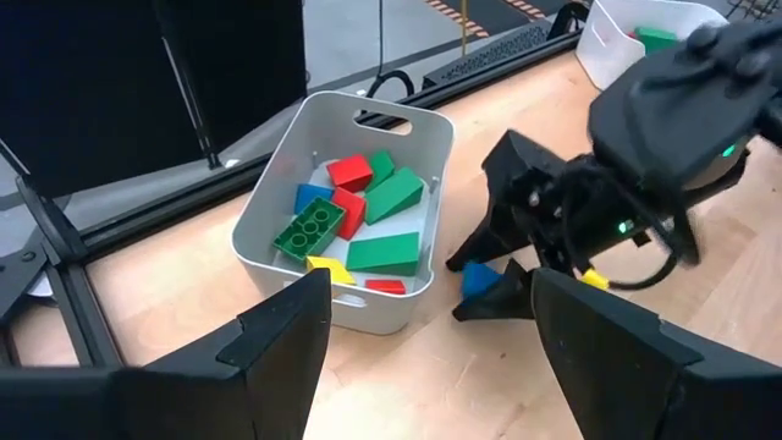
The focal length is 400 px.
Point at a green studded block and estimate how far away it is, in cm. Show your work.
Pixel: (306, 238)
Edge pixels: (288, 256), (336, 205)
Size in pixels = √((336 - 288)² + (256 - 205)²) = 70 px
True size ≈ 6.4 cm
Distance = focal length · true size / size in pixels = 400 · 6.4 / 70 = 36.6 cm
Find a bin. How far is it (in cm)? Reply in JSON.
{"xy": [324, 138], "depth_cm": 39.9}
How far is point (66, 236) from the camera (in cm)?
30.8
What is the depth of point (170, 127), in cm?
137.2
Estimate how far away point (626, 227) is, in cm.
23.4
